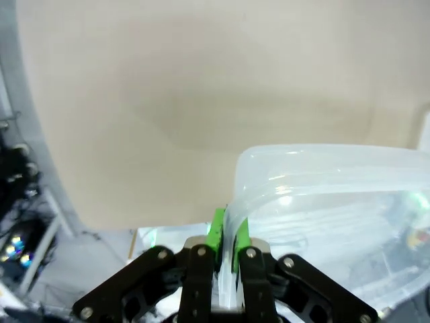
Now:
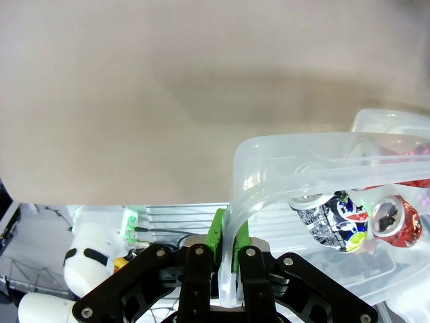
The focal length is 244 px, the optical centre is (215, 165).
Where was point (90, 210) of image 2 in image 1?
[172, 230]
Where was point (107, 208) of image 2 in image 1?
[190, 226]
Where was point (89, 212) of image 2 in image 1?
[171, 233]
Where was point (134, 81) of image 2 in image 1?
[259, 91]
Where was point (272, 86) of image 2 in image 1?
[372, 95]
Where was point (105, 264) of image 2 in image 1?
hidden
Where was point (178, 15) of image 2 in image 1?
[301, 28]
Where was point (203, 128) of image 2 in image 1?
[318, 136]
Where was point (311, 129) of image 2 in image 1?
[396, 131]
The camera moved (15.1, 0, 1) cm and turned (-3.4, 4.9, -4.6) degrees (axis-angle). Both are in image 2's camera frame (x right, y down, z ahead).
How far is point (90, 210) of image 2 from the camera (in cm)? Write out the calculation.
In image 1: (172, 230)
Lens distortion: too large to triangulate
Estimated depth ≈ 54.7 cm
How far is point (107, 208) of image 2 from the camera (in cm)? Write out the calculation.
In image 1: (190, 226)
Lens distortion: too large to triangulate
Estimated depth ≈ 56.3 cm
